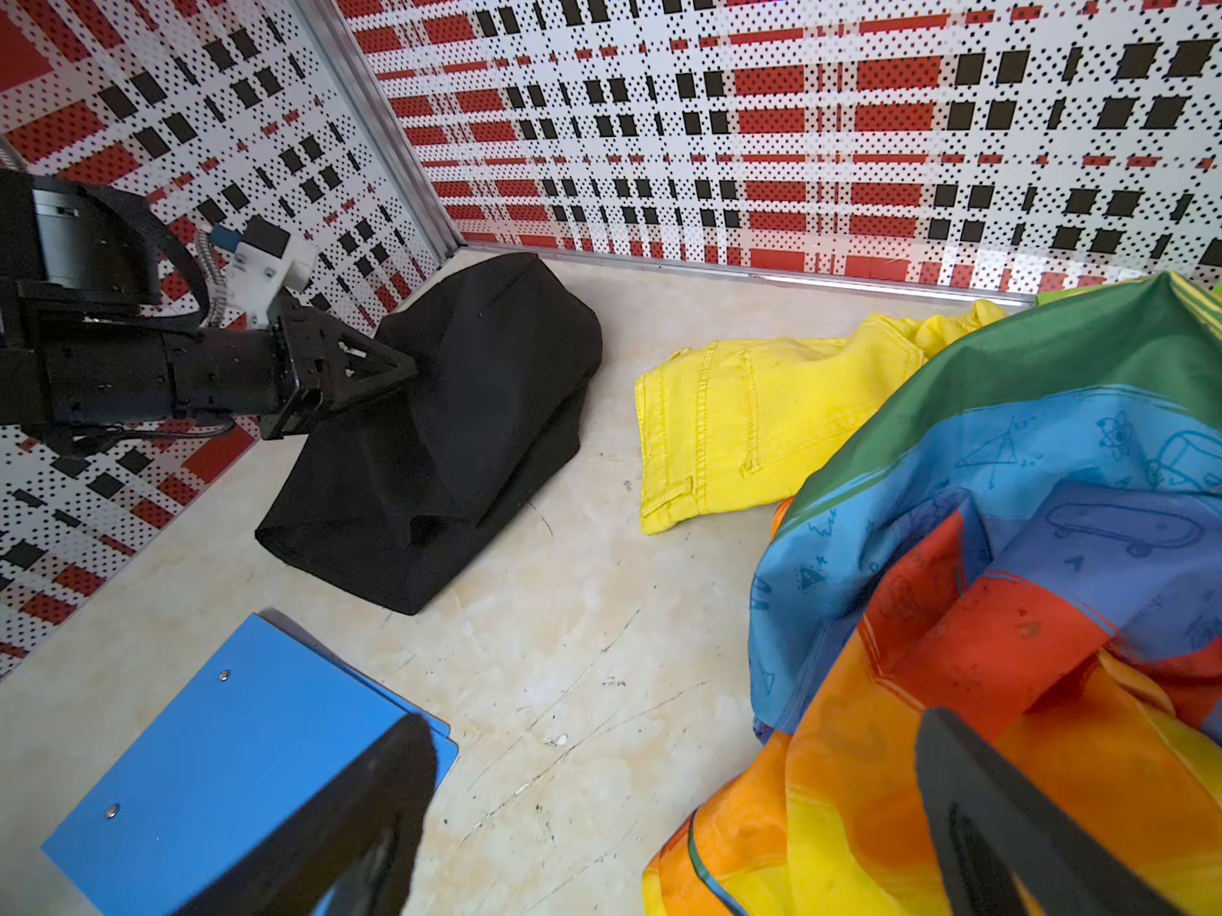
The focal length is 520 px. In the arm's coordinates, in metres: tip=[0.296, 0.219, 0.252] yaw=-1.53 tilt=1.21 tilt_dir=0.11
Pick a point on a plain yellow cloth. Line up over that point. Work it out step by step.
Plain yellow cloth: pixel (746, 409)
Where the gripper would land: (746, 865)
Offset right in the image ≈ 0.027 m
Offset up in the image ≈ 0.263 m
Image right, in the arm's axes = (cos(yaw), sin(yaw)) = (cos(-1.53), sin(-1.53)) = (0.041, -0.999)
Image up, in the arm's axes = (-sin(yaw), cos(yaw)) = (0.999, 0.041)
Move = offset right * image right + offset up * image up = 0.027 * (0.041, -0.999) + 0.263 * (0.999, 0.041) = (0.264, -0.016) m
Goal = tip + move = (0.296, 0.219) + (0.264, -0.016) = (0.560, 0.203) m
Distance to move = sqrt(0.264^2 + (-0.016)^2) = 0.264 m
Already lined up (within 0.02 m)? 0.264 >= 0.02, so no
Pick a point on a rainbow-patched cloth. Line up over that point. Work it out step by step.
Rainbow-patched cloth: pixel (1096, 549)
Where the gripper would land: (746, 865)
Offset right in the image ≈ 0.130 m
Offset up in the image ≈ 0.065 m
Image right, in the arm's axes = (cos(yaw), sin(yaw)) = (cos(-1.53), sin(-1.53)) = (0.041, -0.999)
Image up, in the arm's axes = (-sin(yaw), cos(yaw)) = (0.999, 0.041)
Move = offset right * image right + offset up * image up = 0.130 * (0.041, -0.999) + 0.065 * (0.999, 0.041) = (0.070, -0.127) m
Goal = tip + move = (0.296, 0.219) + (0.070, -0.127) = (0.366, 0.092) m
Distance to move = sqrt(0.070^2 + (-0.127)^2) = 0.145 m
Already lined up (within 0.02 m)? 0.145 >= 0.02, so no
